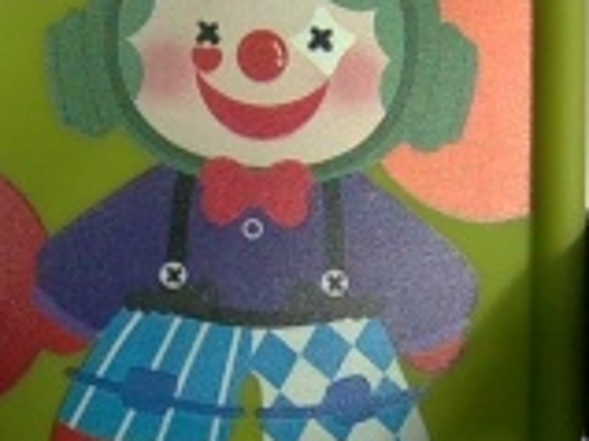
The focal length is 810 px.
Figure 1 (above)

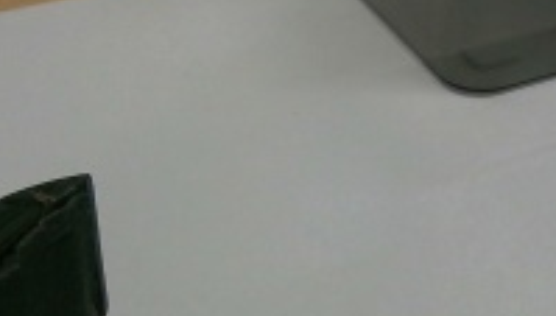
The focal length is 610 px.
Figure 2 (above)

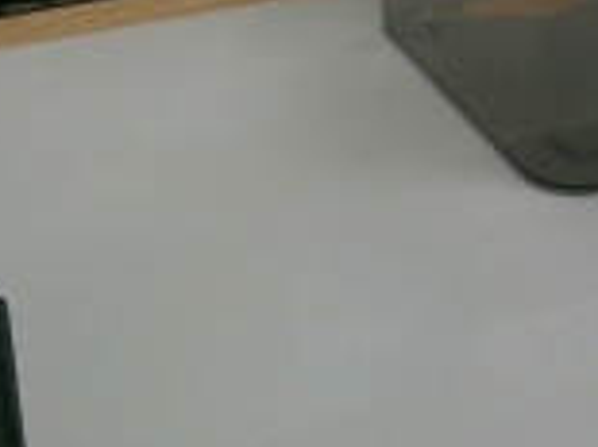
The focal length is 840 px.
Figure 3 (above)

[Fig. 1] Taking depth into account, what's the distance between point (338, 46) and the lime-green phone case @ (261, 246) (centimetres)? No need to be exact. 2 centimeters
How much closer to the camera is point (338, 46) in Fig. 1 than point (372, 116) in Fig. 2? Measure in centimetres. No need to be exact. 18 centimeters
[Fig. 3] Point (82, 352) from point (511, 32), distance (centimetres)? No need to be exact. 16 centimeters
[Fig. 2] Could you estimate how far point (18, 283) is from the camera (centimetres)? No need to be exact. 7 centimeters
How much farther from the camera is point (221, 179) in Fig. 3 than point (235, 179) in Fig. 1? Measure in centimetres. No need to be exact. 21 centimeters
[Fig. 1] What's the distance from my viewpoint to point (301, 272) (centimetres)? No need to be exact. 8 centimeters
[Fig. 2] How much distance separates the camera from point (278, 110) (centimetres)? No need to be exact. 28 centimeters
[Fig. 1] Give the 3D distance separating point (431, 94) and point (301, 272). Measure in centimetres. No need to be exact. 2 centimeters
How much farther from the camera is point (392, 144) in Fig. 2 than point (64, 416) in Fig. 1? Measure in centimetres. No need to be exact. 17 centimeters
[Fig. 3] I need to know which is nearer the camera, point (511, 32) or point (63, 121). point (511, 32)
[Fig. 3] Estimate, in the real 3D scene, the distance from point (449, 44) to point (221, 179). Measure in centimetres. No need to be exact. 10 centimeters
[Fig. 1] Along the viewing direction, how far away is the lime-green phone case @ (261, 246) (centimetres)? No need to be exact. 8 centimeters
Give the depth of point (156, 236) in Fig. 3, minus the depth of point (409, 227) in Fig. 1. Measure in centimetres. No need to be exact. 19 centimeters
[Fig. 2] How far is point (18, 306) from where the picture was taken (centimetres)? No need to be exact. 7 centimeters
